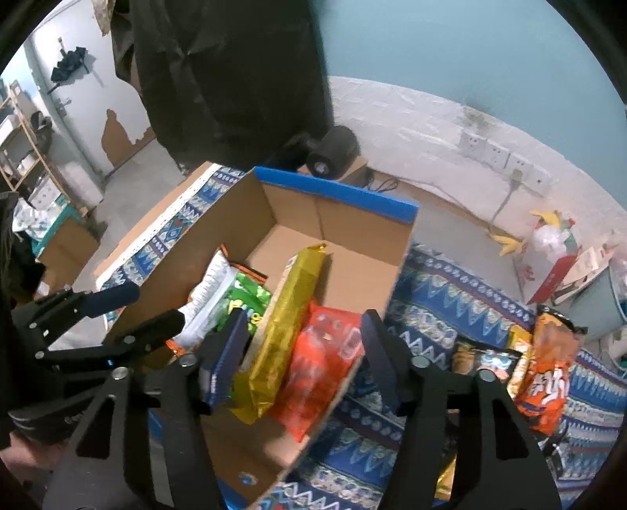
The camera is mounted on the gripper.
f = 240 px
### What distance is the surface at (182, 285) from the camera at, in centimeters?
around 27.6 centimeters

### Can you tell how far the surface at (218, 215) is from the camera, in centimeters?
around 29.6 centimeters

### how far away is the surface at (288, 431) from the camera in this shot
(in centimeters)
around 21.2 centimeters

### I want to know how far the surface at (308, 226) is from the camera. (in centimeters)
around 35.2 centimeters

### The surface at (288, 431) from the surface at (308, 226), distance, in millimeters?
around 273 millimeters

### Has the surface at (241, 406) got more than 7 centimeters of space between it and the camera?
yep

